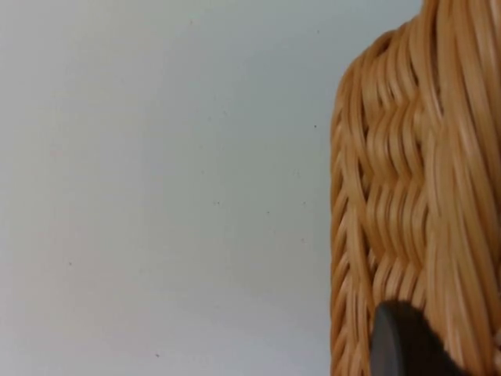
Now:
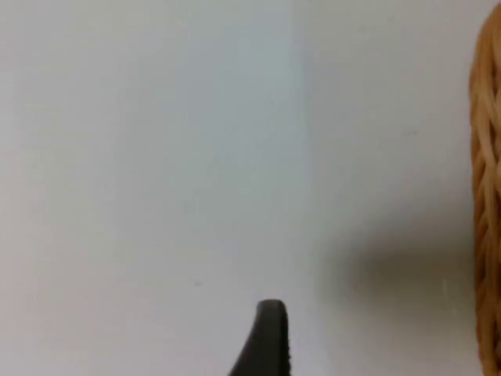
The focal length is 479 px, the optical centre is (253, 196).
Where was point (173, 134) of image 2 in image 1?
[89, 183]
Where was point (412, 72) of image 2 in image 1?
[231, 178]
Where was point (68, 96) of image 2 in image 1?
[32, 150]
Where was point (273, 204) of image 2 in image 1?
[141, 236]
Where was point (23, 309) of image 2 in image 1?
out of view
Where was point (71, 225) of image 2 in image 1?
[12, 224]
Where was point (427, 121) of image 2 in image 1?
[236, 205]
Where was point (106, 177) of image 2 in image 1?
[42, 200]
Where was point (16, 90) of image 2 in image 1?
[3, 141]
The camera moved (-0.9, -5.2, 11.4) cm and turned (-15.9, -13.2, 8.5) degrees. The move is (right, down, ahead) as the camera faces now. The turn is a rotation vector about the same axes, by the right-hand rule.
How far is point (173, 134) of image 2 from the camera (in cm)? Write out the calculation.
In image 1: (89, 183)
Lens distortion: small
Corrected for the turn = (89, 183) rotated by (15.9, 13.2, -8.5) degrees = (191, 66)
Disparity in y = 66 − 134 = -68 px
Pixels from centre = 66 − 196 = -130 px
Depth = (focal length × move down − pixels from centre × move ahead) ÷ disparity = (479 × (-5.2) − (-130) × 11.4) ÷ (-68) = (-2490.8 − (-1482)) ÷ (-68) = -1008.8 ÷ (-68) = 14.8 cm
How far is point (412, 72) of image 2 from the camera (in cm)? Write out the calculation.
In image 1: (231, 178)
Lens distortion: small
Corrected for the turn = (231, 178) rotated by (15.9, 13.2, -8.5) degrees = (331, 34)
Disparity in x = 331 − 412 = -81 px
Pixels from centre = 331 − 253 = 78 px
Depth = (focal length × move right − pixels from centre × move ahead) ÷ disparity = (479 × (-0.9) − 78 × 11.4) ÷ (-81) = (-431.1 − 889.2) ÷ (-81) = -1320.3 ÷ (-81) = 16.3 cm
